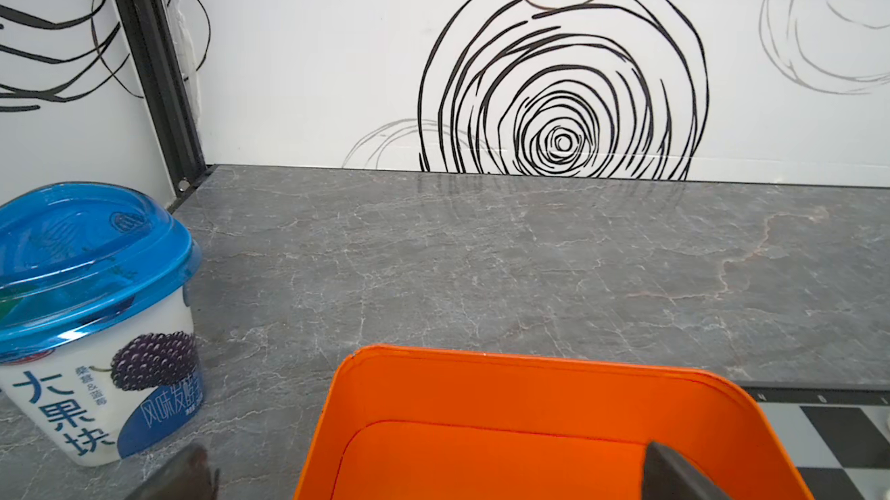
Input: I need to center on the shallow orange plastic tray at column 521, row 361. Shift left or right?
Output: Right
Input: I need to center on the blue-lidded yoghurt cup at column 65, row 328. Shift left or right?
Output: Left
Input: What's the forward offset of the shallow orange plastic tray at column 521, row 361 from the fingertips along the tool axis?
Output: Approximately 10 cm
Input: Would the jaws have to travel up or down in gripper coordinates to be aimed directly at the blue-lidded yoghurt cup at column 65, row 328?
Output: Down
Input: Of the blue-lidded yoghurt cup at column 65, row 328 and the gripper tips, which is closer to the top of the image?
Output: The blue-lidded yoghurt cup at column 65, row 328
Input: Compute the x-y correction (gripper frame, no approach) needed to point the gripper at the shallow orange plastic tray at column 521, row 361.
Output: Right 5 cm / down 7 cm
